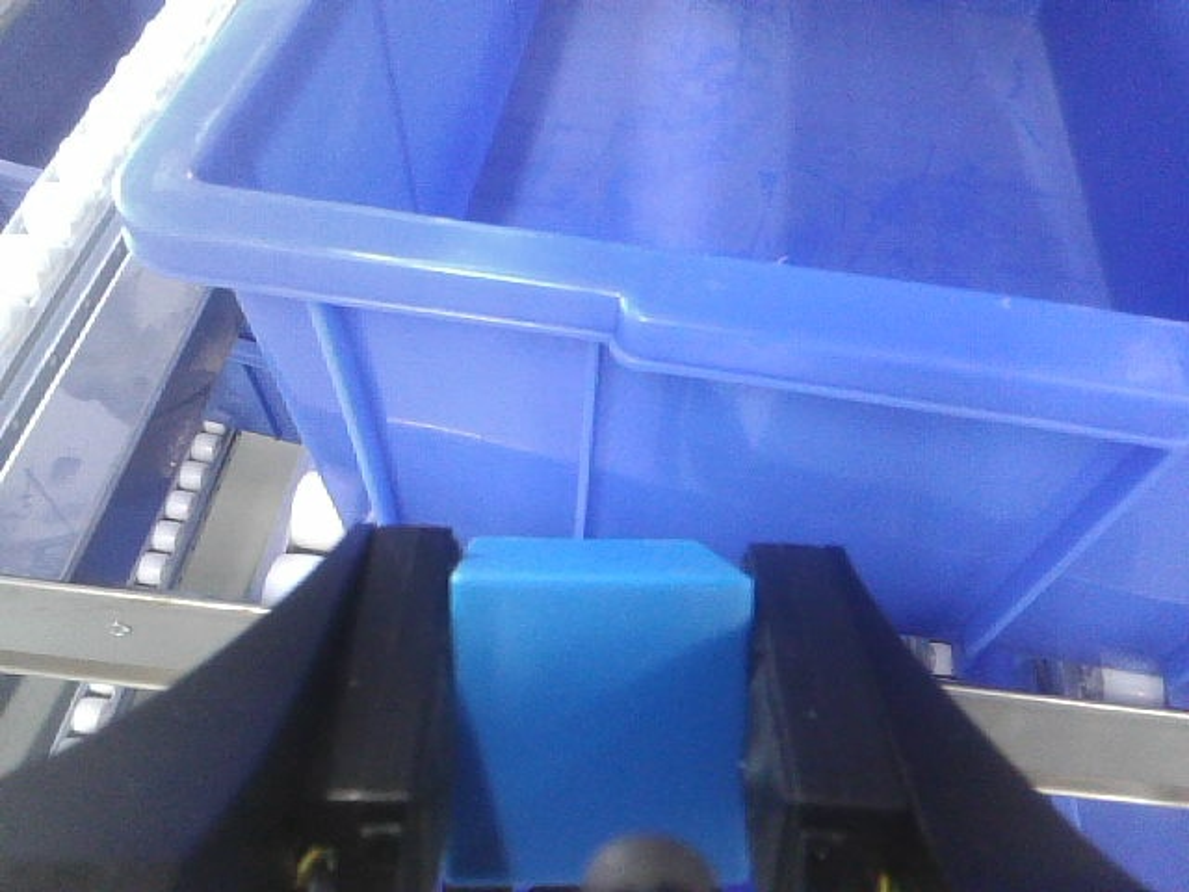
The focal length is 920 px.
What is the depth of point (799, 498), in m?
0.260
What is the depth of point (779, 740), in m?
0.084
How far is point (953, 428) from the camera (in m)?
0.222
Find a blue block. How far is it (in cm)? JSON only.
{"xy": [601, 651], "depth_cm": 10.4}
